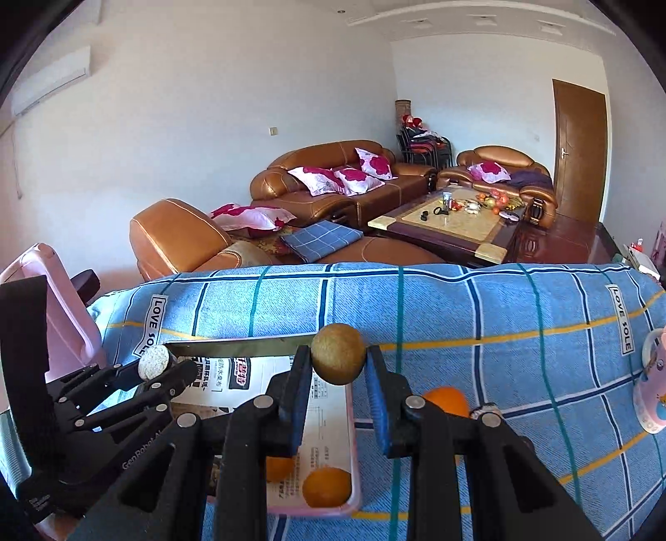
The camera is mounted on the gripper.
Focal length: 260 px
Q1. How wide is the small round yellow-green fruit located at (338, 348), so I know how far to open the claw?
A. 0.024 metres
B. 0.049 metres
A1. A.

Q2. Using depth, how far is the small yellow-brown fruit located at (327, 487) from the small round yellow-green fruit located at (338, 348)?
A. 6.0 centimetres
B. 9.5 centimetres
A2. B.

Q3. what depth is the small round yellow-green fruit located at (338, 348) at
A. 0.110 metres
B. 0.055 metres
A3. A.

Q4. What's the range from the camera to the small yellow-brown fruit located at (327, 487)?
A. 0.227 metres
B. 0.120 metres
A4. B.

